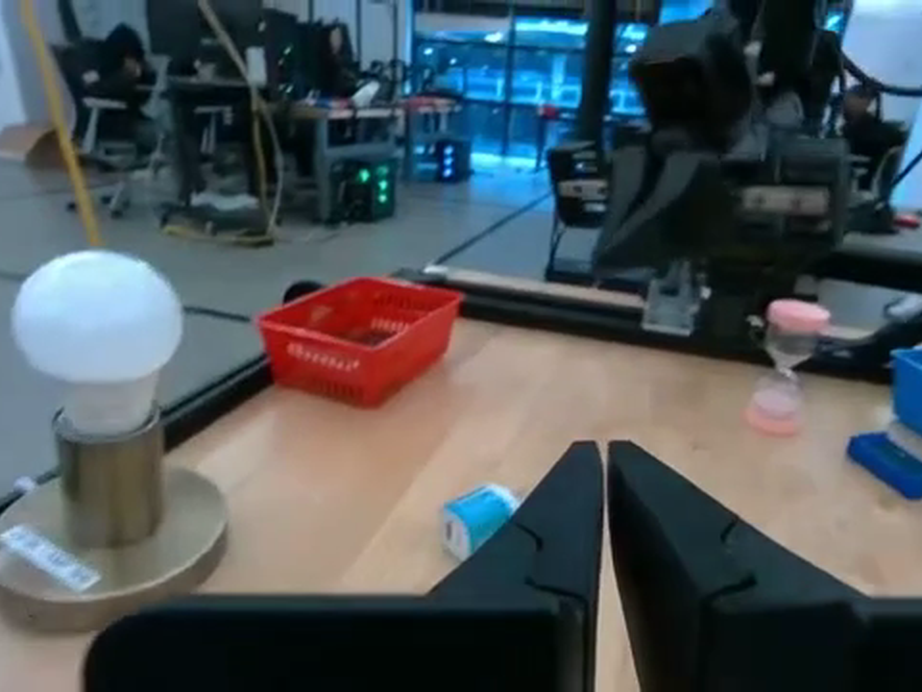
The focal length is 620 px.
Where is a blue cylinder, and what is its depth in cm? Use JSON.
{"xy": [481, 518], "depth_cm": 32.1}
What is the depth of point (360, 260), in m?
3.554
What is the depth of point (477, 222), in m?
4.694
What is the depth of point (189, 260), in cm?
342.3
